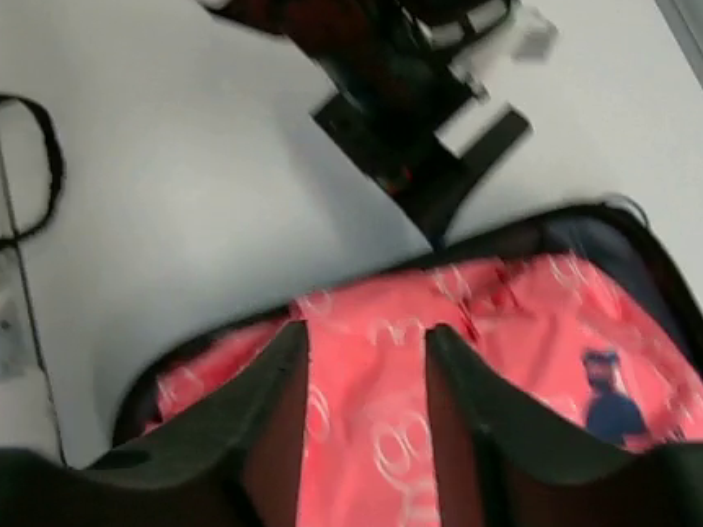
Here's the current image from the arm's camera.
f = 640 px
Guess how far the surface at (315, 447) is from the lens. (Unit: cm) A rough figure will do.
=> About 35 cm
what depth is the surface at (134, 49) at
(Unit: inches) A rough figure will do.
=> About 23 in
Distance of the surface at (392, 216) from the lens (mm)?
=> About 575 mm
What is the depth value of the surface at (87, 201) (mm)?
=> About 535 mm
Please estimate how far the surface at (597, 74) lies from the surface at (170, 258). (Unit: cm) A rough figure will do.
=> About 48 cm
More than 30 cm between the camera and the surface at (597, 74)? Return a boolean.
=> True
